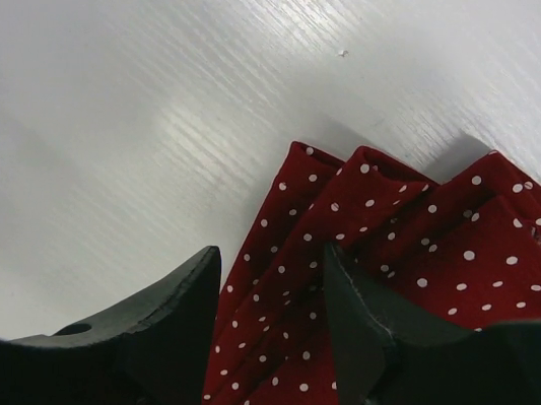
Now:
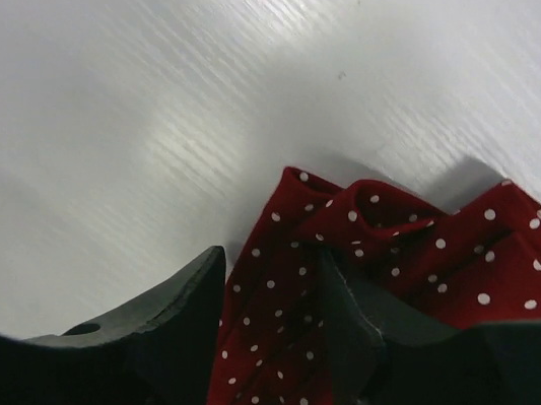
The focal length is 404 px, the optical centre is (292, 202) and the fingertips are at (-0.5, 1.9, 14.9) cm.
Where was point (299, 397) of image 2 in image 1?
[302, 351]
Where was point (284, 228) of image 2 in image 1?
[290, 197]
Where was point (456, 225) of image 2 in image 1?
[447, 191]
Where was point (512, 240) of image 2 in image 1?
[495, 202]
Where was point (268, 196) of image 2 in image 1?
[277, 168]
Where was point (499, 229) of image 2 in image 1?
[485, 193]
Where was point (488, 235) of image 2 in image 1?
[475, 199]
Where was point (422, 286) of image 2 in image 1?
[415, 248]
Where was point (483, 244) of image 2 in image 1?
[471, 208]
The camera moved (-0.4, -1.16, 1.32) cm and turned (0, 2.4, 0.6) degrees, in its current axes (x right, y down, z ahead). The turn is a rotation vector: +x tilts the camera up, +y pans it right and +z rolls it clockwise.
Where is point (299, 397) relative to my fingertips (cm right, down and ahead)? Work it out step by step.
Same point in image 1: (302, 351)
Lens distortion: small
With the camera's turn undone = (302, 351) rotated by (0, -2.4, -0.6) degrees = (287, 351)
Parallax in y = 351 − 397 = -46 px
Pixels from centre = 351 − 202 = 149 px
Depth = (focal length × move down − pixels from centre × move ahead) ÷ parallax = (404 × (-1.16) − 149 × 1.32) ÷ (-46) = (-468.64 − 196.68) ÷ (-46) = -665.32 ÷ (-46) = 14.5 cm
Right of the camera = (x − centre x) × depth ÷ focal length = (299 − 292) × 14.5 ÷ 404 = 0.3 cm
Down from the camera = (y − centre y) × depth ÷ focal length = (397 − 202) × 14.5 ÷ 404 = 7.0 cm
Offset = (right, down, depth) − fingertips = (0.3, 7.0, 14.5) − (-0.5, 1.9, 14.9) = (0.8, 5.1, -0.4) cm
If I closed now, would that point be between the fingertips? no
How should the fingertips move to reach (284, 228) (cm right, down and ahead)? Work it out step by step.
Same point in image 1: (290, 197)
Lens distortion: small
With the camera's turn undone = (290, 197) rotated by (0, -2.4, -0.6) degrees = (273, 197)
Parallax in y = 197 − 228 = -31 px
Pixels from centre = 197 − 202 = -5 px
Depth = (focal length × move down − pixels from centre × move ahead) ÷ parallax = (404 × (-1.16) − (-5) × 1.32) ÷ (-31) = (-468.64 − (-6.6)) ÷ (-31) = -462.04 ÷ (-31) = 14.9 cm
Right of the camera = (x − centre x) × depth ÷ focal length = (284 − 292) × 14.9 ÷ 404 = -0.3 cm
Down from the camera = (y − centre y) × depth ÷ focal length = (228 − 202) × 14.9 ÷ 404 = 1.0 cm
Offset = (right, down, depth) − fingertips = (-0.3, 1.0, 14.9) − (-0.5, 1.9, 14.9) = (0.2, -0.9, 0.0) cm
If I closed now, would that point be between the fingertips? maybe
